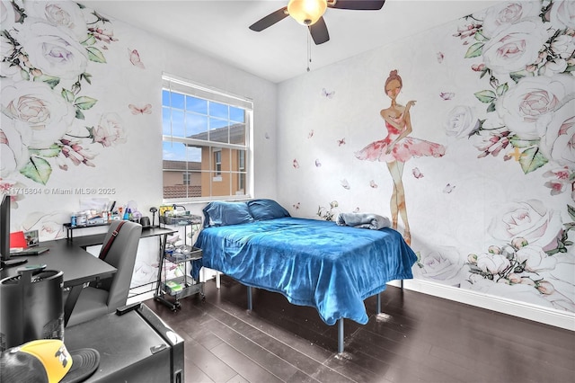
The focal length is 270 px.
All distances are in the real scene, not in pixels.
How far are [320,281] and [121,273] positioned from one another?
1.31 meters

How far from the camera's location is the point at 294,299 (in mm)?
2180

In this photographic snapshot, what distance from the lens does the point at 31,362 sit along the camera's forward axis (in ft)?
1.57

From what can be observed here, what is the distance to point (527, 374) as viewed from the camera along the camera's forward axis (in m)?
1.76

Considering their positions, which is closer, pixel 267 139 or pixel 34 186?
pixel 34 186

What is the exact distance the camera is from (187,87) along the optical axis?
130 inches

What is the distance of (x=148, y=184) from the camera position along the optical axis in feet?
9.73

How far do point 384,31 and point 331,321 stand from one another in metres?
2.94

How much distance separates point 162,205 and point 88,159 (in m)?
0.82

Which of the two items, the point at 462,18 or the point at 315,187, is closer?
the point at 462,18

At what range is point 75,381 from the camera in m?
0.53

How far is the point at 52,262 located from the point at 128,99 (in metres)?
1.81

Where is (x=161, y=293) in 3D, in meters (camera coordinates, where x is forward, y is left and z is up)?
(2.92, 1.35, -1.09)

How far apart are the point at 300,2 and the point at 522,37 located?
2128mm

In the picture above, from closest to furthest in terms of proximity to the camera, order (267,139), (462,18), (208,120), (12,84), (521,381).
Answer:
(521,381) < (12,84) < (462,18) < (208,120) < (267,139)

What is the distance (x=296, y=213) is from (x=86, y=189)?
2.68 metres

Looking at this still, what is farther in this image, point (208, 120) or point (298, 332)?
point (208, 120)

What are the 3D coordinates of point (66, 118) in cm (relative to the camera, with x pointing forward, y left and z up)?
(243, 197, 65)

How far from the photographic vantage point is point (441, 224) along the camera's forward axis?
295cm

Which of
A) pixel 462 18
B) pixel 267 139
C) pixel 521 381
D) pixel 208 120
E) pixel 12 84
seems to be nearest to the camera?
pixel 521 381

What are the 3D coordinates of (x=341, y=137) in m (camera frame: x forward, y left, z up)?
(3.71, -0.74, 0.74)

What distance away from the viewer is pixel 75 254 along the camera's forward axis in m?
1.87

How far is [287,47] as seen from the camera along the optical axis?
10.7 ft
